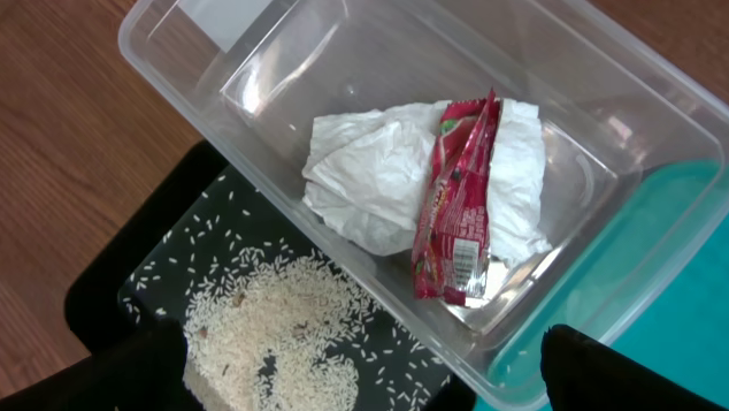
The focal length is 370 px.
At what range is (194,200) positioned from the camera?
1.037ft

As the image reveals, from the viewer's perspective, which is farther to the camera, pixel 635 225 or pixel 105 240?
pixel 105 240

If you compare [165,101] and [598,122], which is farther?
[165,101]

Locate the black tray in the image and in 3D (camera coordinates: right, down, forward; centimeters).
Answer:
(146,246), at (-18.1, 3.5, 30.9)

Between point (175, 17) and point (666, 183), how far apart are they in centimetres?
35.0

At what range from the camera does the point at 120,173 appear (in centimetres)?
33.0

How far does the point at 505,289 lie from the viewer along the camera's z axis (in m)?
0.28

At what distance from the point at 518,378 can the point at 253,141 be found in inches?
10.67

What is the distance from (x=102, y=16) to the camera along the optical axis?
13.61 inches

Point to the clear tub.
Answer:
[641, 103]

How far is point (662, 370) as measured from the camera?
26.2cm

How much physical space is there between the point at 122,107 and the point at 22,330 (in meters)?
0.22

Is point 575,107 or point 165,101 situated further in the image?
point 165,101

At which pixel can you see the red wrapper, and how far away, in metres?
[457, 200], 0.235 metres

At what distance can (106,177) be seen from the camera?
331mm

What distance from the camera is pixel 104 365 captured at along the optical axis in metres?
0.07

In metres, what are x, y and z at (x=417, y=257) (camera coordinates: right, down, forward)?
(0.030, 0.029, 0.209)

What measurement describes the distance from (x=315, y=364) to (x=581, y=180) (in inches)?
9.72

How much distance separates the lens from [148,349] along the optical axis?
3.12 inches

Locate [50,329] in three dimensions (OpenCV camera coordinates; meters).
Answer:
(-0.277, 0.109, 0.325)

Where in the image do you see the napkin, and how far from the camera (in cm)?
[353, 170], 23.6 cm
